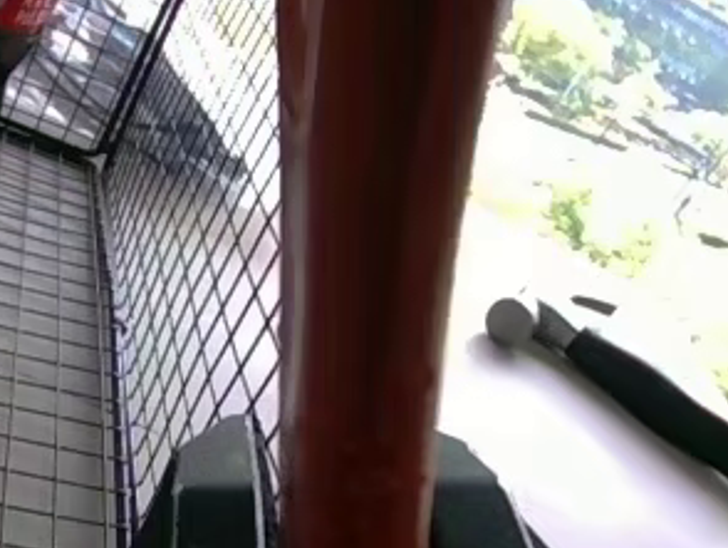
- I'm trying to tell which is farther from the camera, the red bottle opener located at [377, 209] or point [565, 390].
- Point [565, 390].
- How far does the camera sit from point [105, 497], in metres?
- ~0.246 metres.
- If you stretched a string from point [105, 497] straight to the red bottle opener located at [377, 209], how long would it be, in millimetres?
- ~214 millimetres.
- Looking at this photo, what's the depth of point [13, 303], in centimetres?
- ~29.4 centimetres.
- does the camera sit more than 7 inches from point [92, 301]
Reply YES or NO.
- YES.
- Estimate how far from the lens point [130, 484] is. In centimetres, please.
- ~25.4 centimetres.
